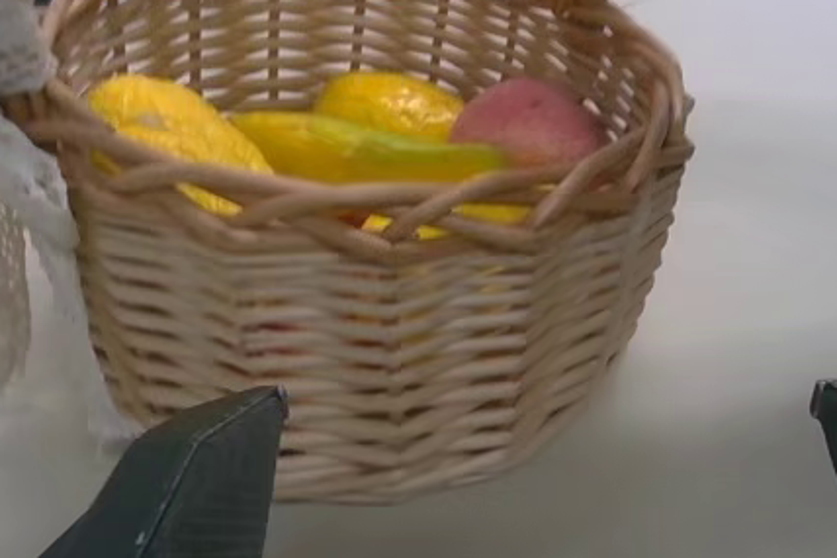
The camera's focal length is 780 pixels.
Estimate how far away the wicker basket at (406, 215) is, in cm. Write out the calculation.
Physical span ≈ 14.9 cm
Edge pixels: (80, 229), (674, 204)
Span in pixels = √((674 − 80)² + (229 − 204)²) = 595 px
Distance from the camera = focal length × physical span / span in pixels = 780 × 14.9 / 595 = 19.5 cm
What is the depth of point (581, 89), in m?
0.288
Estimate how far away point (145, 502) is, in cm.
6.6
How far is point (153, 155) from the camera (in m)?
0.159
